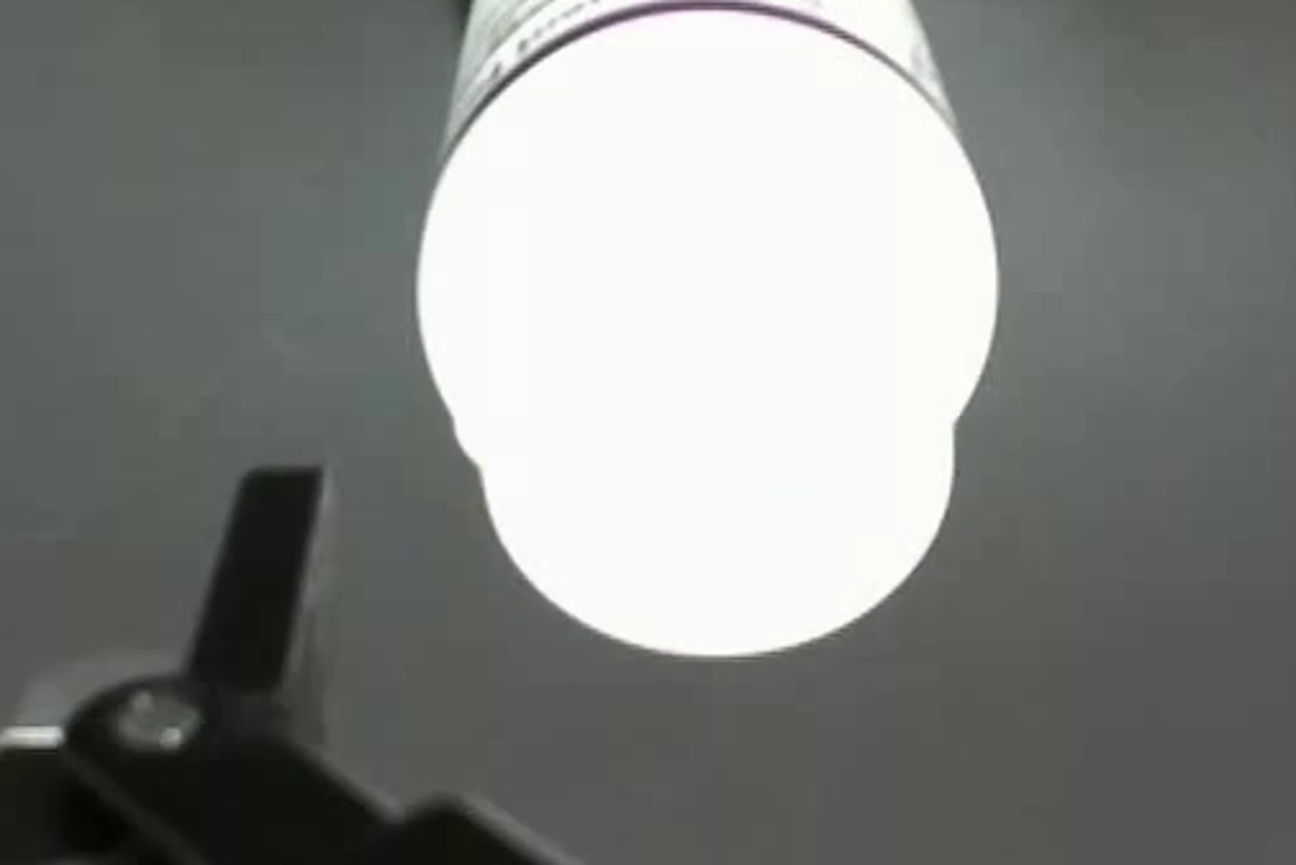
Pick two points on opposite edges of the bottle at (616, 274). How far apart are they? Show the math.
Real size: about 5.2 cm
Opposite edges: (422, 345), (963, 148)
Size in the image = sqrt((963 - 422)^2 + (345 - 148)^2) = 576 px
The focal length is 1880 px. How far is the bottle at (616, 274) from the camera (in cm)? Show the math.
Depth = focal length * real size / size in the image = 1880 * 5.2 / 576 = 17.0 cm
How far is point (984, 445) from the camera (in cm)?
27.4
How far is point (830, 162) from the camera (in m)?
0.163
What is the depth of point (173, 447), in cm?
28.2
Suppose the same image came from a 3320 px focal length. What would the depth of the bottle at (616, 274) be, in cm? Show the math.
Depth = focal length * real size / size in the image = 3320 * 5.2 / 576 = 30.0 cm
